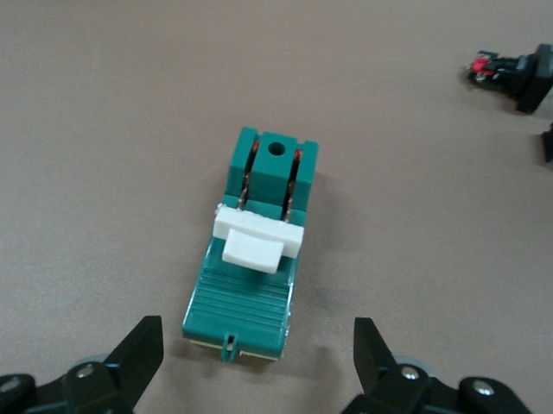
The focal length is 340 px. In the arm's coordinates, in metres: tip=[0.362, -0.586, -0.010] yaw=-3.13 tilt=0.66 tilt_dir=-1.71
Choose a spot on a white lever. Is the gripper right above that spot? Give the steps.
White lever: pixel (255, 241)
Spot straight below the gripper: (258, 337)
Error right in the picture ≈ -0.004 m
Error up in the picture ≈ 0.028 m
Picture right, in the arm's axes = (cos(yaw), sin(yaw)) = (cos(-3.13), sin(-3.13)) = (-1.000, -0.012)
Picture up, in the arm's axes = (-sin(yaw), cos(yaw)) = (0.012, -1.000)
Move = error right * picture right + error up * picture up = -0.004 * (-1.000, -0.012) + 0.028 * (0.012, -1.000) = (0.004, -0.028) m
Goal = tip + move = (0.362, -0.586) + (0.004, -0.028) = (0.366, -0.614) m
Length of the move = sqrt(0.004^2 + (-0.028)^2) = 0.028 m
Lined up (within 0.02 m)? 0.028 >= 0.02, so no
